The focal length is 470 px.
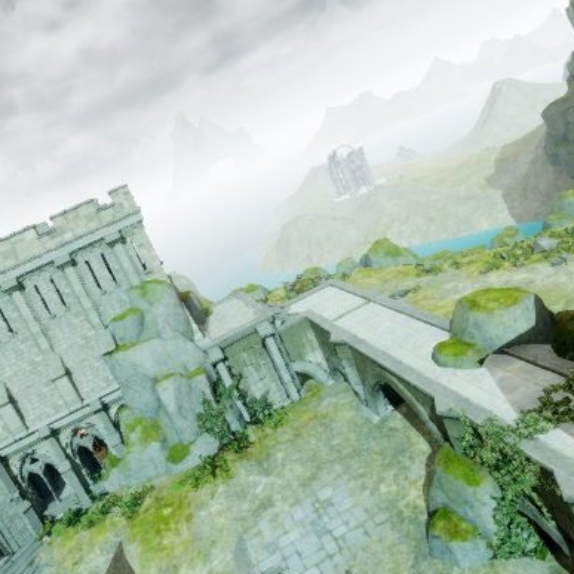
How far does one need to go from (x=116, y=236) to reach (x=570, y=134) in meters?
58.4

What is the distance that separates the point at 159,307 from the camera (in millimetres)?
27418

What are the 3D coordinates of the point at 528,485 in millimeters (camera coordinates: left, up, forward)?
(-7208, -5985, 15741)

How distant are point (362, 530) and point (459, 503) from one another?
16.0 ft

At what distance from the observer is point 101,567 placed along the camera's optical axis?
2318 centimetres

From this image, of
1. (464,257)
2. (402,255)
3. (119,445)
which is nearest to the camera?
(119,445)

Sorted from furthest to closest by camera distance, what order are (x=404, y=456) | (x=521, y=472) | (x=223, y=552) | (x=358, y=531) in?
1. (x=404, y=456)
2. (x=223, y=552)
3. (x=358, y=531)
4. (x=521, y=472)

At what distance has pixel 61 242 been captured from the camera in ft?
84.7

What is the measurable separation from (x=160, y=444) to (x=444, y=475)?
52.7 ft

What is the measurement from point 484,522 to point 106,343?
2052 centimetres

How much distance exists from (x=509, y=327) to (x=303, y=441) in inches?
510

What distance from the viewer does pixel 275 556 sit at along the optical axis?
69.4ft

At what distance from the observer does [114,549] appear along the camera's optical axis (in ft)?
78.2

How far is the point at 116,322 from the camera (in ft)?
89.2

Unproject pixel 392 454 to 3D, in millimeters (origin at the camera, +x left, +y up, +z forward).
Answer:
(-4931, -8078, 24327)

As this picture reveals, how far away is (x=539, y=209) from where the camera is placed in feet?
215

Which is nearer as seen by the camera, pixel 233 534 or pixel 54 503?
pixel 233 534

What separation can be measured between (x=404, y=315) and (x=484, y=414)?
9.99 meters

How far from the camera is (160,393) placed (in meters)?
26.5

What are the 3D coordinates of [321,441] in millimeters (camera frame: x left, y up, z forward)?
(-1682, -8392, 26954)

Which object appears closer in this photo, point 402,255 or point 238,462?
point 238,462

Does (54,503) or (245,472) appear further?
(54,503)

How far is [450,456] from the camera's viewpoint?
18.7m
